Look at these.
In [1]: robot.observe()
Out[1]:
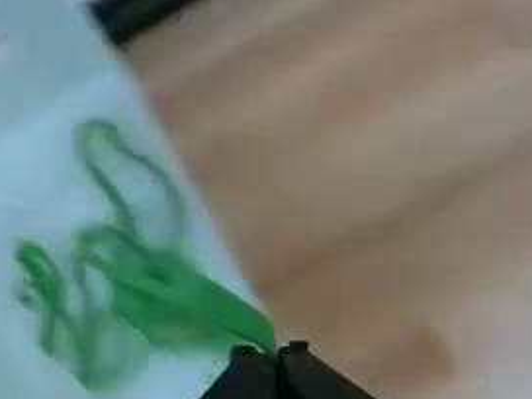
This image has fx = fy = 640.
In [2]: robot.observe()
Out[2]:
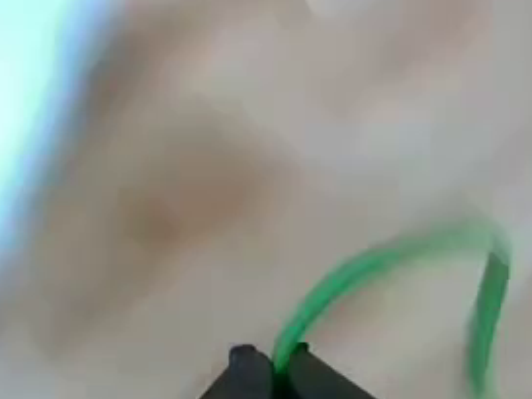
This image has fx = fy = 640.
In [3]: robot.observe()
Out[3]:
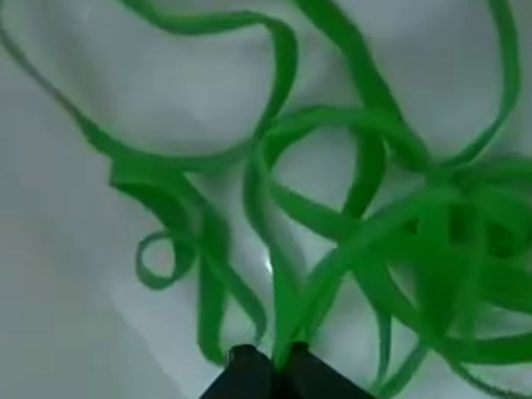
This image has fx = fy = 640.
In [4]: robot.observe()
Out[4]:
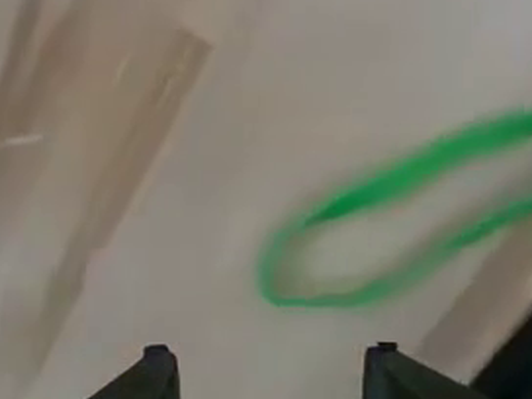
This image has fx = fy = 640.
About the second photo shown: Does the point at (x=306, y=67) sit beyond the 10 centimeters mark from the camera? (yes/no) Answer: yes
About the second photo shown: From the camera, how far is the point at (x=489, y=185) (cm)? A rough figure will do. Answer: 26 centimeters
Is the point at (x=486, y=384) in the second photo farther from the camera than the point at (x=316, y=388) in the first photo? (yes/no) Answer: yes
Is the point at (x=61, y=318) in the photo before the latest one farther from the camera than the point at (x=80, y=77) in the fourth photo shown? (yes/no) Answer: yes
